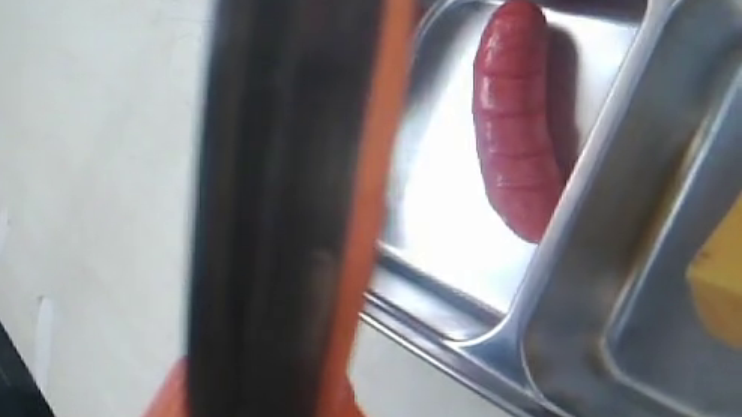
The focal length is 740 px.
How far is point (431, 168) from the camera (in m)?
0.325
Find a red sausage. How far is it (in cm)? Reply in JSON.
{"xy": [517, 152], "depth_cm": 27.5}
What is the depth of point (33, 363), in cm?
54.6
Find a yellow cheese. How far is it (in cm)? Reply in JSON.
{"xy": [717, 264], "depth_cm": 21.1}
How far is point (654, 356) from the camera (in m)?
0.256
